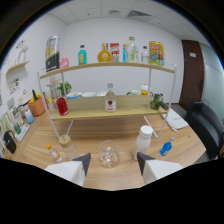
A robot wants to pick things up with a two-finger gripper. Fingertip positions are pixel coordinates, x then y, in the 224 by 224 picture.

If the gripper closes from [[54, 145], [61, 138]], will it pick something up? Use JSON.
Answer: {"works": false, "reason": "misses"}

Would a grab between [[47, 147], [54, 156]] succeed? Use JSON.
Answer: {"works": true}

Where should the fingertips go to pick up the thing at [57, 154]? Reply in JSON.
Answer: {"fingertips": [[46, 152], [57, 149]]}

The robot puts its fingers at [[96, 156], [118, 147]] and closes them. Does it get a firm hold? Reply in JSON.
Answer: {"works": true}

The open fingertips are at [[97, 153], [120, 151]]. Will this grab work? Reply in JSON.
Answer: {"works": true}

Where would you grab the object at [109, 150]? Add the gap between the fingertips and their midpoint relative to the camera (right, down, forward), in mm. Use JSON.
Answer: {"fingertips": [[96, 155], [121, 153]], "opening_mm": 90, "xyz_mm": [-12, 147, 282]}

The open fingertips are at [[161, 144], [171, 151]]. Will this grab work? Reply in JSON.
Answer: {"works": false, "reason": "misses"}

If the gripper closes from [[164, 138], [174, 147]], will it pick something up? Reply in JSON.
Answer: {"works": true}

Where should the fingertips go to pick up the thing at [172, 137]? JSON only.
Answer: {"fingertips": [[165, 140], [173, 145]]}

